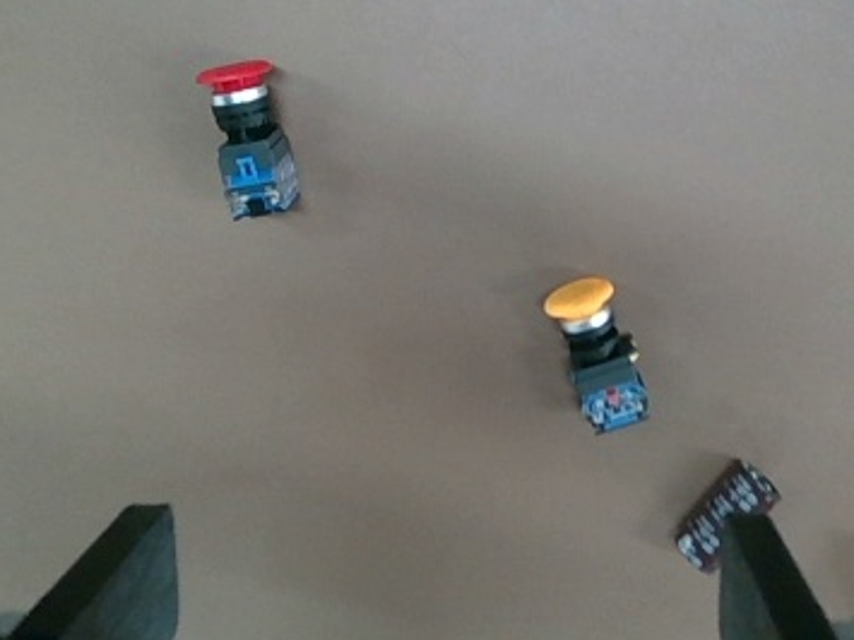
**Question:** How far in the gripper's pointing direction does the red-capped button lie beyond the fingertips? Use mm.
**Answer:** 315

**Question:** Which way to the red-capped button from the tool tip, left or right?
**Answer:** left

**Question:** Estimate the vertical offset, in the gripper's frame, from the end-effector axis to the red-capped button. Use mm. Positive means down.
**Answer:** -83

